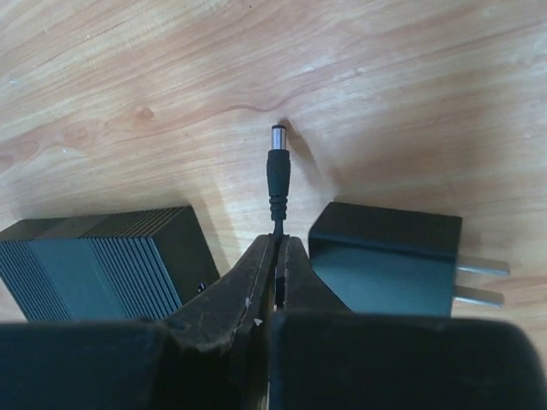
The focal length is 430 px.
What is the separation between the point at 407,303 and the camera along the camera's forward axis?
0.139m

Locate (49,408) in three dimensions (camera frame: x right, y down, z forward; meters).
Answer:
(-0.016, 0.014, 0.031)

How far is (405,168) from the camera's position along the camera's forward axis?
0.145 metres

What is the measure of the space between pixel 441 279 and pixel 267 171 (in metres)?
0.069

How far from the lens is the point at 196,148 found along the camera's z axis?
7.15 inches

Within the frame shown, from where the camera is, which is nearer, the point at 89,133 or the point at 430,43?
the point at 430,43

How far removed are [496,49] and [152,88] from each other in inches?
5.05

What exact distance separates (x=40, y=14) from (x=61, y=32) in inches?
0.52

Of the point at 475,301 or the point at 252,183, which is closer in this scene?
the point at 475,301

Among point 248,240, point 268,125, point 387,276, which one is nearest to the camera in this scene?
point 387,276

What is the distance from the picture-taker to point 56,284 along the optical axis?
0.760 ft

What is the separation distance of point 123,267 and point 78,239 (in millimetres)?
27

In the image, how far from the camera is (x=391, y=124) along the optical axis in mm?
140

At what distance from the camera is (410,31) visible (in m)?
0.124

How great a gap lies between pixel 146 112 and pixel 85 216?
81 mm

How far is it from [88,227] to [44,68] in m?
0.078

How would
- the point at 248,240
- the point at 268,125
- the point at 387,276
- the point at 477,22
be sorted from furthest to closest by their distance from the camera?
the point at 248,240, the point at 268,125, the point at 387,276, the point at 477,22

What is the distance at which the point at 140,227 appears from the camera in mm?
190

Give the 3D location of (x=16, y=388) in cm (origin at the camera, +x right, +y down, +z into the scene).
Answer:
(-1.9, 1.3, 3.2)

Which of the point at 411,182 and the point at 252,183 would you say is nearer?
the point at 411,182

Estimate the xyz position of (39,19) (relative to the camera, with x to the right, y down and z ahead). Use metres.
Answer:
(-0.103, -0.082, 0.186)

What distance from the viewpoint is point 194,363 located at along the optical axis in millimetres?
47

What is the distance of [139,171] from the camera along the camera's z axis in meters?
0.203
